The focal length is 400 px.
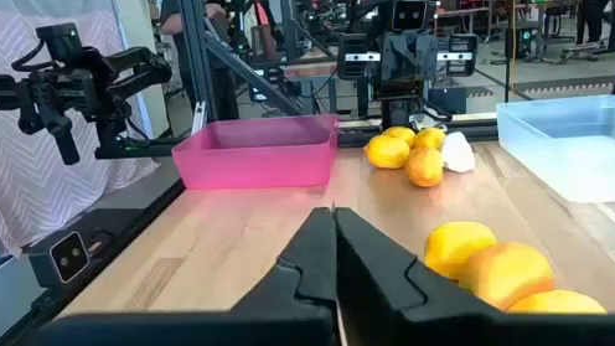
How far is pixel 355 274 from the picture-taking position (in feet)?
0.26

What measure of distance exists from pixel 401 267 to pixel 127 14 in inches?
109.98

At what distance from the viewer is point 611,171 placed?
0.47 metres

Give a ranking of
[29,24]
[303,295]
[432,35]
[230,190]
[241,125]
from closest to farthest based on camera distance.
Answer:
1. [303,295]
2. [432,35]
3. [230,190]
4. [241,125]
5. [29,24]

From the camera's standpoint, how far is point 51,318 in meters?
0.36

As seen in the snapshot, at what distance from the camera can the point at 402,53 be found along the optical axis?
529mm

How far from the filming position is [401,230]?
0.45 meters

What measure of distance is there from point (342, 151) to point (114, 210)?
0.37 meters

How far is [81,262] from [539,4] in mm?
4680

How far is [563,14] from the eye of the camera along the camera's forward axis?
13.189ft

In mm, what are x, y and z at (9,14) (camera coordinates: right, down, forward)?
(-1324, -704, 1693)

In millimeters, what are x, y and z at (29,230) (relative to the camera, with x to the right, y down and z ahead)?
(-1296, 266, 1813)

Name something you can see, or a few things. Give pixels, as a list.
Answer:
- person (174, 11)

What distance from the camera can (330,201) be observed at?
526 millimetres

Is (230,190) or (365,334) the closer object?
(365,334)

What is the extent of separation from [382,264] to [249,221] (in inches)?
16.93

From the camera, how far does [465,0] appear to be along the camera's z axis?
3870mm

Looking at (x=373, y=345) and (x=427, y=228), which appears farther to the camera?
(x=427, y=228)
